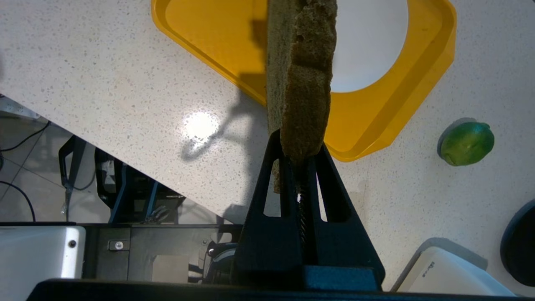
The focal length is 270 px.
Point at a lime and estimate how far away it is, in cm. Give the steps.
Position in the image: (467, 142)
Opposite edges: (457, 126), (475, 162)
Size in pixels = sqrt((475 - 457)^2 + (162 - 126)^2) = 40 px
Real size: about 6.5 cm
Distance from the camera = focal length * real size / size in pixels = 270 * 6.5 / 40 = 43.9 cm
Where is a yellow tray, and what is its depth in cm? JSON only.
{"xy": [375, 126], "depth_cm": 44.7}
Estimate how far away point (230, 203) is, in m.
0.452
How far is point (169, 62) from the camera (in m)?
0.390
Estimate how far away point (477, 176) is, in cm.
51.0
